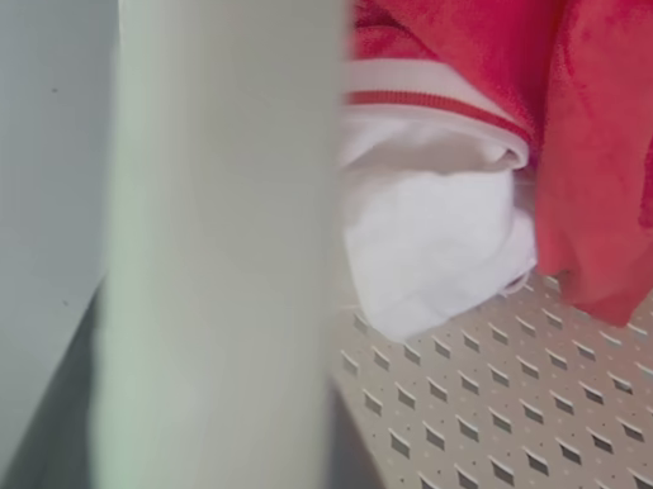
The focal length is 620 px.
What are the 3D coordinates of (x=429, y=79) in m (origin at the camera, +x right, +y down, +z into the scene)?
(0.028, -0.046, 0.176)

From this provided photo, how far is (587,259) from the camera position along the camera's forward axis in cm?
20.3

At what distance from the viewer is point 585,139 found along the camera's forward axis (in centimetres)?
17.3

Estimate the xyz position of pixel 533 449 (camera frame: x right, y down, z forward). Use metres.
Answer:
(0.067, 0.067, 0.225)

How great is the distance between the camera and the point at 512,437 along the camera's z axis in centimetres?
22.7

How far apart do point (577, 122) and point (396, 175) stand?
4.7 cm

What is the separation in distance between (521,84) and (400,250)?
0.056 metres

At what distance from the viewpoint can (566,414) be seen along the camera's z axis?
239 millimetres

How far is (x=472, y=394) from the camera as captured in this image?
238mm

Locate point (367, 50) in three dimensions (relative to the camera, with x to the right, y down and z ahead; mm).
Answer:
(11, -54, 174)

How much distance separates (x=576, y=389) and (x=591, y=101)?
0.122 m

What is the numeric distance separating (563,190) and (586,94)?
0.099ft

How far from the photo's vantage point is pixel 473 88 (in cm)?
17.7

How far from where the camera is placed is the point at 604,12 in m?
0.156

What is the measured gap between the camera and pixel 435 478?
20.9 centimetres

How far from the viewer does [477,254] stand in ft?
0.630
